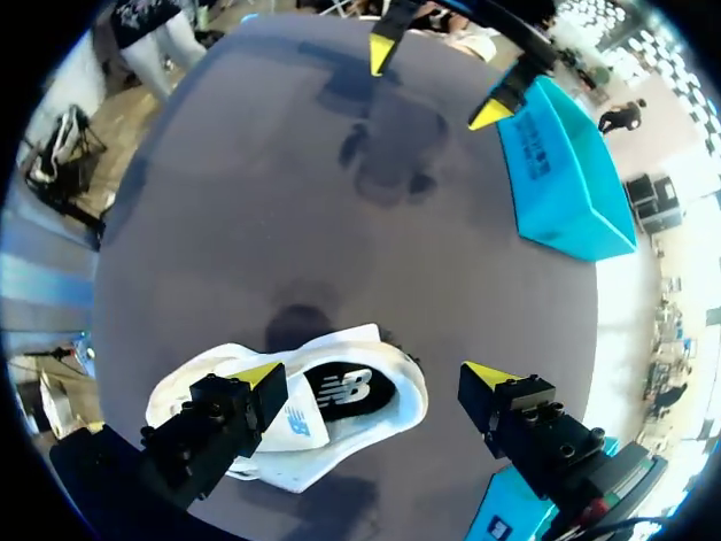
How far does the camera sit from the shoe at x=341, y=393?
roughly 195mm
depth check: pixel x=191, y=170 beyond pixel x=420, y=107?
no
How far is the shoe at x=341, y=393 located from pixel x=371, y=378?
roughly 30mm
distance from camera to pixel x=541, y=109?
roughly 246mm
